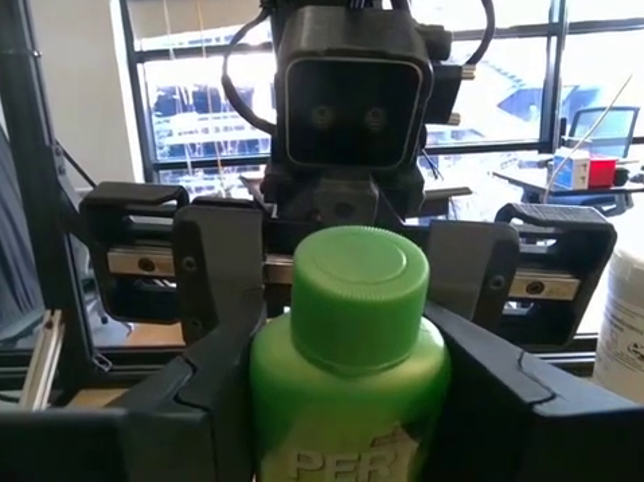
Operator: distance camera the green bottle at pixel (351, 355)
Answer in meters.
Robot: 0.066
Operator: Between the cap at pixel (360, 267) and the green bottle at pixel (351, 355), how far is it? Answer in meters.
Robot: 0.013
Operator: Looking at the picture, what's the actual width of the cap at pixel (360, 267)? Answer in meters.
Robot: 0.020
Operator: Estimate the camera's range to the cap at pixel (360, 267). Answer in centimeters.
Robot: 6.6
